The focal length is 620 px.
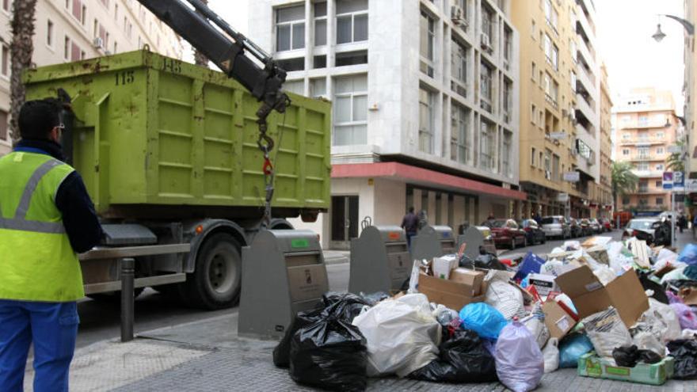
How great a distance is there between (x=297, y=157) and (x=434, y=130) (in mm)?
18299

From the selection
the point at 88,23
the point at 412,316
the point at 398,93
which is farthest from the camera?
the point at 88,23

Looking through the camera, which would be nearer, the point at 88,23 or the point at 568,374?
the point at 568,374

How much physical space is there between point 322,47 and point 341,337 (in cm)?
2248

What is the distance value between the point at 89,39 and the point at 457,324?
36.9 metres

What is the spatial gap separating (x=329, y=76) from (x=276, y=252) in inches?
780

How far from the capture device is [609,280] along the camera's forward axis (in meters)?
6.86

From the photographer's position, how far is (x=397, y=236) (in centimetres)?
922

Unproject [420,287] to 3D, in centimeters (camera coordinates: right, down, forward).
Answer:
(76, 97, 663)

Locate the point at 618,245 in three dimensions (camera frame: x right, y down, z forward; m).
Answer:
(4.61, 0.84, 10.68)

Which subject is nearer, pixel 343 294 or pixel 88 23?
pixel 343 294

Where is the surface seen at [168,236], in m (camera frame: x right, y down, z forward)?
(-2.42, 0.54, 8.39)

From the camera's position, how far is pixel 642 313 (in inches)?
244

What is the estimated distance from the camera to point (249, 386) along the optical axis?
4.75m

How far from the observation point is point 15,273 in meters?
3.12

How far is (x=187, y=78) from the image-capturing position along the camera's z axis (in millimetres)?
8352

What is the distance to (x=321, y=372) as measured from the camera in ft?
15.2

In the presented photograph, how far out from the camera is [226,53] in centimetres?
898

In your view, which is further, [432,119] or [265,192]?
[432,119]

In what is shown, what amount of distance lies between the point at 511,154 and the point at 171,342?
37377 millimetres

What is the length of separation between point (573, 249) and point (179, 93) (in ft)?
23.0

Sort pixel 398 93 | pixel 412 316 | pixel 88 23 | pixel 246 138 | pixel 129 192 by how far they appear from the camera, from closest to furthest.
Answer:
pixel 412 316, pixel 129 192, pixel 246 138, pixel 398 93, pixel 88 23

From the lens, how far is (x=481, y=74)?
3531 centimetres
